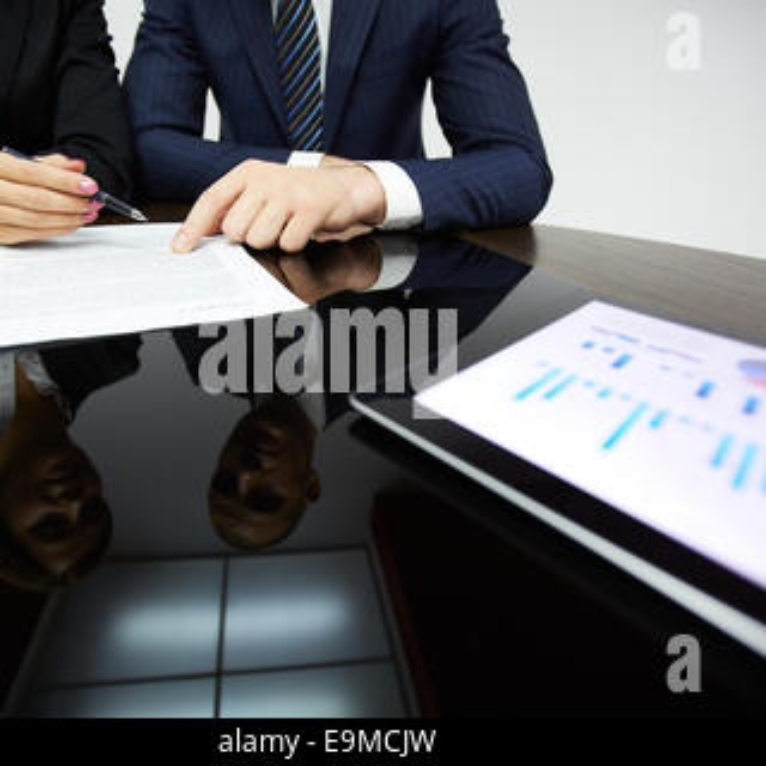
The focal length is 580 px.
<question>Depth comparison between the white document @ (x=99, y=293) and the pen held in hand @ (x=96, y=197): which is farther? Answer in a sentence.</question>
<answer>As for the white document @ (x=99, y=293) and the pen held in hand @ (x=96, y=197), the farther away is the pen held in hand.</answer>
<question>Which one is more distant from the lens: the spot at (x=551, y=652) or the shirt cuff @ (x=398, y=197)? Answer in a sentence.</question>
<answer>Measured from the camera, the farther of the spot at (x=551, y=652) and the shirt cuff @ (x=398, y=197) is the shirt cuff @ (x=398, y=197).</answer>
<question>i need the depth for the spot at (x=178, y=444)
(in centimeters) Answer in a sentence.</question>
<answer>Looking through the camera, the spot at (x=178, y=444) is about 23.8 cm away.</answer>
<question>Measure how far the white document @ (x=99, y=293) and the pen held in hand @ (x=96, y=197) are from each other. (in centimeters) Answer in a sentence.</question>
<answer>The Euclidean distance from the white document @ (x=99, y=293) to the pen held in hand @ (x=96, y=197) measures 14.3 cm.</answer>
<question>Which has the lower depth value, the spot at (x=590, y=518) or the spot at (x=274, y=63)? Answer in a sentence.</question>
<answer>In the depth comparison of the spot at (x=590, y=518) and the spot at (x=274, y=63), the closer one is the spot at (x=590, y=518).</answer>
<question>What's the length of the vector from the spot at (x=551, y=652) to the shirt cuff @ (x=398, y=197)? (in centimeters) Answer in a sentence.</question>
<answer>The distance separating the spot at (x=551, y=652) and the shirt cuff @ (x=398, y=197) is roughly 43.8 cm.</answer>
